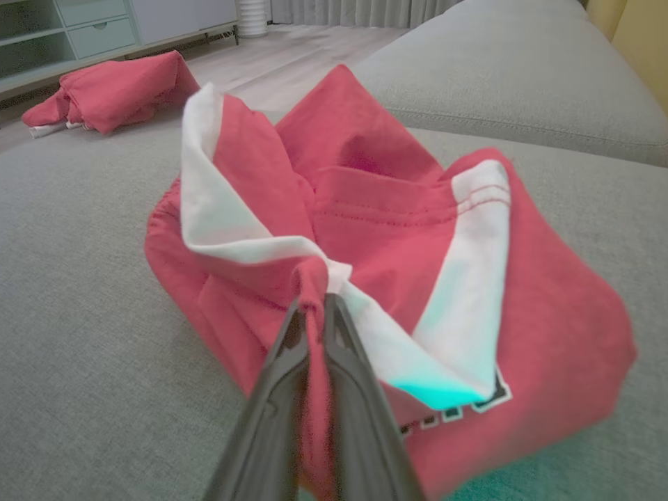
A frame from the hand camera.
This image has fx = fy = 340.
Input: Which object lies further away from the lens, the pale cabinet at (7, 34) or the surface at (124, 23)?
Output: surface at (124, 23)
Input: What's the depth to the surface at (183, 307) (centimeters)? Just the number.
Output: 13.1
Input: How far away from the viewer does the surface at (125, 192) sit (centimeters)? Just the number.
Output: 26.5
Input: Between the surface at (57, 128) and the surface at (41, 65), which is further from where the shot was taken?
Output: surface at (41, 65)
Input: The surface at (272, 79) or the surface at (36, 436), which one's closer?
Output: surface at (36, 436)
